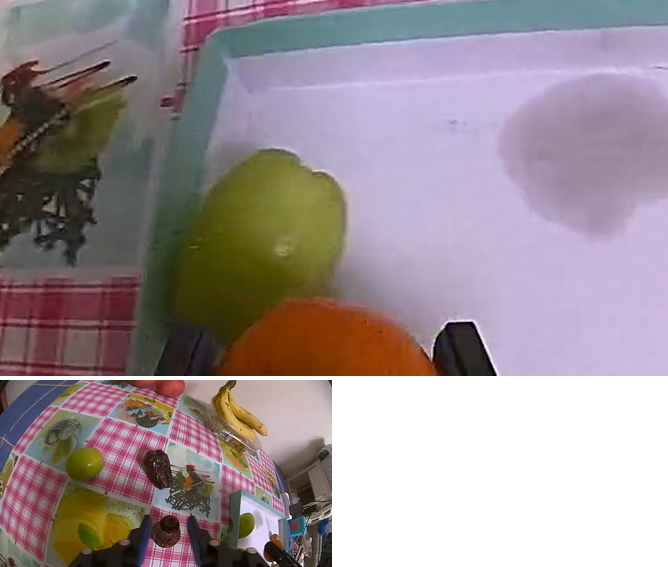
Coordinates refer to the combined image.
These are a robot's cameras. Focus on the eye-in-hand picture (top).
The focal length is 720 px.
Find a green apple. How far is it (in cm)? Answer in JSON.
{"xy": [260, 242], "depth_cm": 16.3}
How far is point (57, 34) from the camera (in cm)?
26.5
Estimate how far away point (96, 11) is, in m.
0.263
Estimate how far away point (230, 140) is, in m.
0.211
